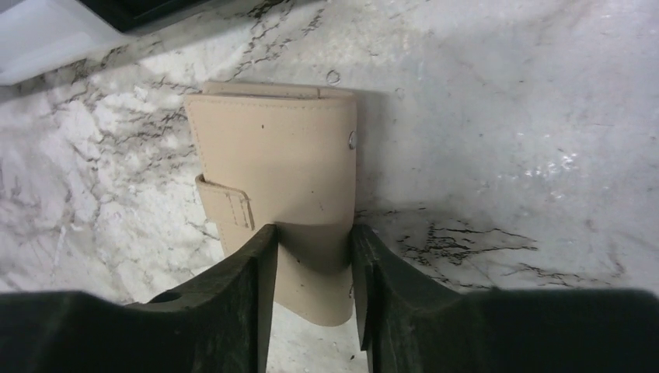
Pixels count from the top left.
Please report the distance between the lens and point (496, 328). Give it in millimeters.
31 mm.
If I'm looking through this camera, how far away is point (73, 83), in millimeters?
214 mm.
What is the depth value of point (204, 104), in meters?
0.136 m.
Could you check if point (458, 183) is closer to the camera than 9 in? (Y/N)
Y.
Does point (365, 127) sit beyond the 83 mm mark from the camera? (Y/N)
Y.
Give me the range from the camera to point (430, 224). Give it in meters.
0.140 m.
